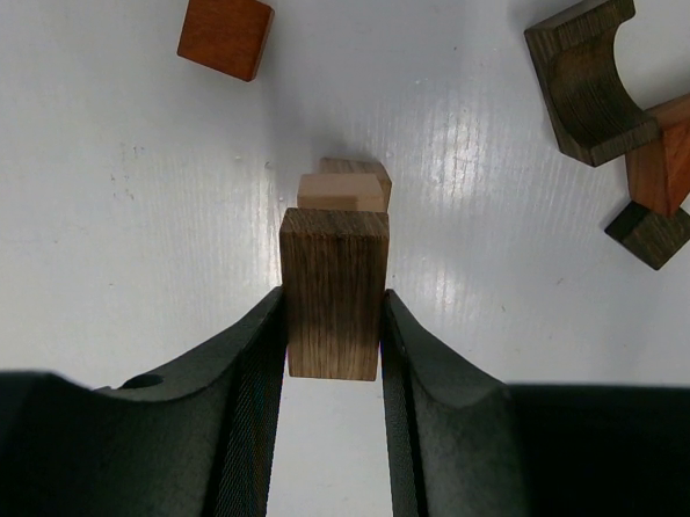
- Is the small dark cube located at 652,233 over to the left of my hand? (yes/no)
- No
- How should the gripper move sideways to line up with the reddish wedge: to the left or to the right?
- Right
- In the photo, does the small dark cube located at 652,233 lie right or left of the reddish-brown cube located at 223,29?
- Right
